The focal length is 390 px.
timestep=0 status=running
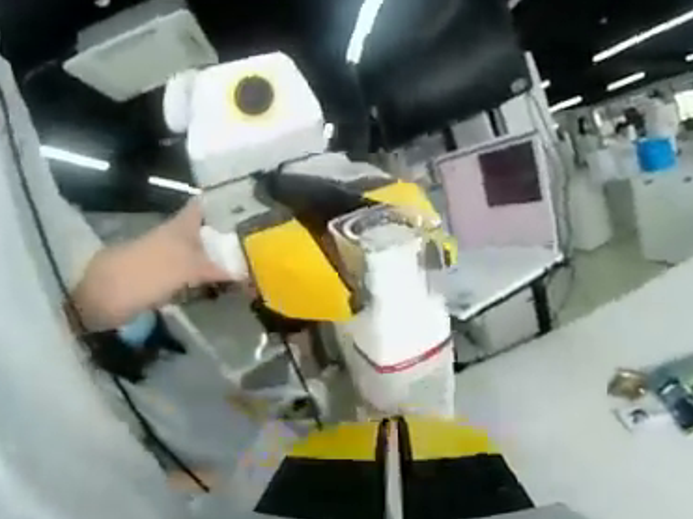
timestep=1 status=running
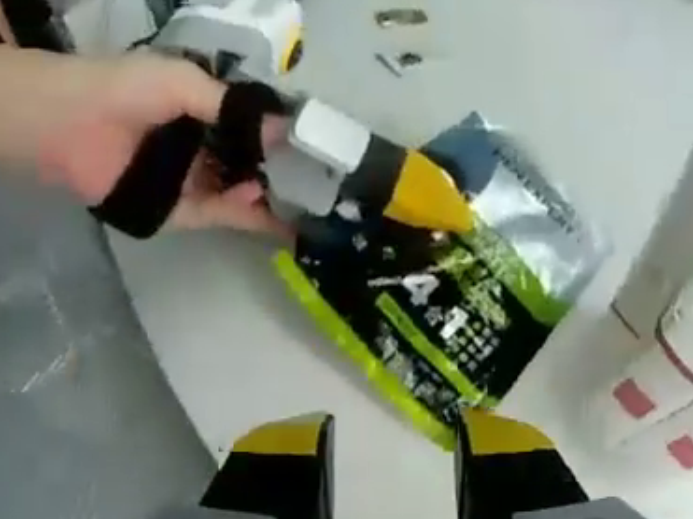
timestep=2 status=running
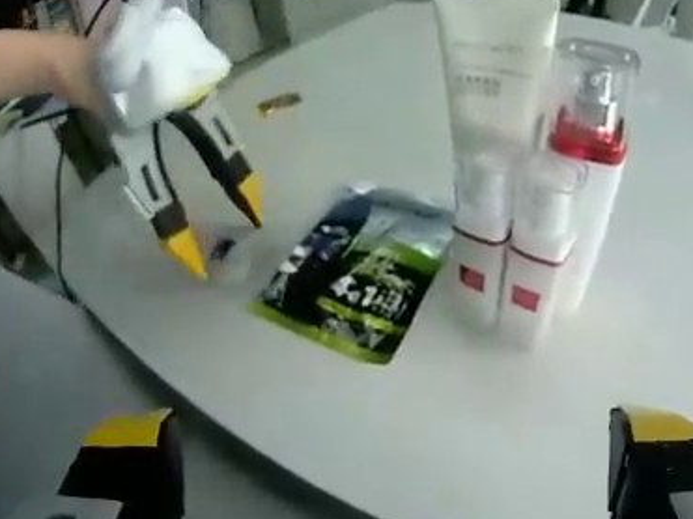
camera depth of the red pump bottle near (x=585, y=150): 5.8 inches
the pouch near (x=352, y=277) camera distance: 11.4 inches
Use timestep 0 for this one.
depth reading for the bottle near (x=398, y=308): 4.6 inches
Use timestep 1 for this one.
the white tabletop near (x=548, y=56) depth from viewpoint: 13.2 inches
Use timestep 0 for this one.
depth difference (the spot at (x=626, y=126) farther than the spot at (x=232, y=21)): 68.7 inches
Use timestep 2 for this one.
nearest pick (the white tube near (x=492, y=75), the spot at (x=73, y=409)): The white tube near (x=492, y=75)
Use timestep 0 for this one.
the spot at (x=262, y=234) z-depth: 6.0 inches
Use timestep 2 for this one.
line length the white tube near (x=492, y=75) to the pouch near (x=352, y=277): 6.8 inches
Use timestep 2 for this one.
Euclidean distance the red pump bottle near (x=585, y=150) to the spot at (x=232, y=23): 153.6 inches
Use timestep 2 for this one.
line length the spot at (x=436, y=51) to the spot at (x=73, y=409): 29.1 inches
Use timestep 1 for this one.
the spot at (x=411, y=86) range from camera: 12.4 inches
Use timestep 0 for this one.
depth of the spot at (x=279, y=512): 2.6 inches
